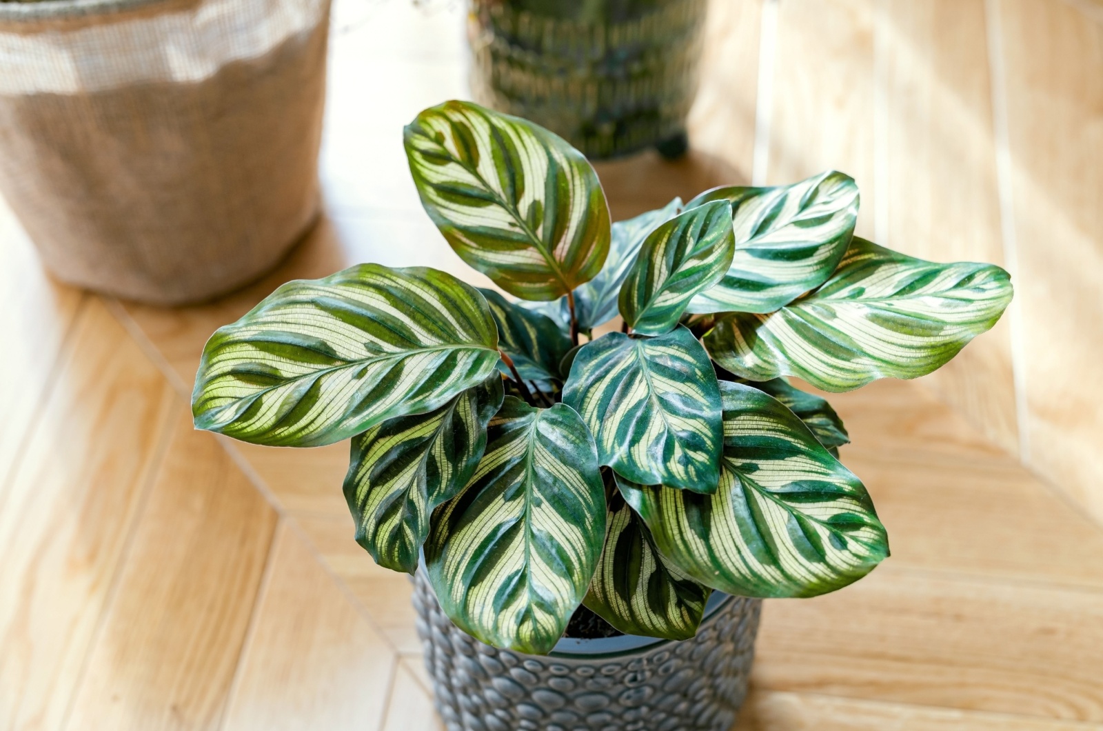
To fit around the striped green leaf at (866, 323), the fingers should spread 6 centimetres.
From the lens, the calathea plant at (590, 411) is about 69 centimetres away.
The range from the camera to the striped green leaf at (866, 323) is 68 centimetres.
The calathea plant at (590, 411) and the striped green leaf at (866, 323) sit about 12 centimetres from each other.
